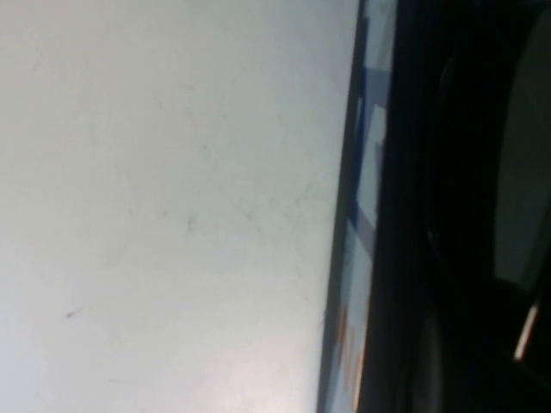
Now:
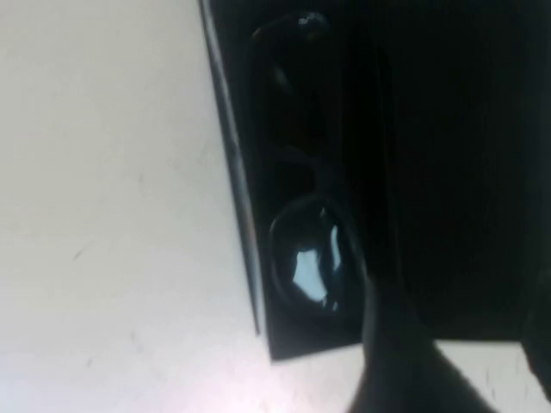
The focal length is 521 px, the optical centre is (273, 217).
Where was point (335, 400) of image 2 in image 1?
out of view
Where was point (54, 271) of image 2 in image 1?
[32, 328]
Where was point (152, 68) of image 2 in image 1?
[247, 48]
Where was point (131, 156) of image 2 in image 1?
[181, 184]
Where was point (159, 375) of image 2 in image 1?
out of view
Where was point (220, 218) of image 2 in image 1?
[299, 307]
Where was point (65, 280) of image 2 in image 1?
[47, 343]
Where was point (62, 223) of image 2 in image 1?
[55, 263]
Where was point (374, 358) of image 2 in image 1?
on the gripper
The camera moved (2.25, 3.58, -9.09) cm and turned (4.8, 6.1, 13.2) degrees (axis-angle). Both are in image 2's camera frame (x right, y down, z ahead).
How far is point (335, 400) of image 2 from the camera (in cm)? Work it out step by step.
Same point in image 1: out of view, so can't triangulate
Estimated depth ≈ 27.0 cm
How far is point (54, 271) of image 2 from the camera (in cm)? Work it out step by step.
Same point in image 1: (32, 328)
Lens distortion: small
Without the rotation = (32, 328) rotated by (-4.8, -6.1, -13.2) degrees = (-6, 446)
Parallax in y = 446 - 271 = 175 px
Pixels from centre = 446 - 217 = 229 px
Depth = (focal length × move down - pixels from centre × move ahead) / parallax = (521 × 3.58 - 229 × (-9.09)) / 175 = (1865.18 - (-2081.61)) / 175 = 3946.79 / 175 = 22.6 cm
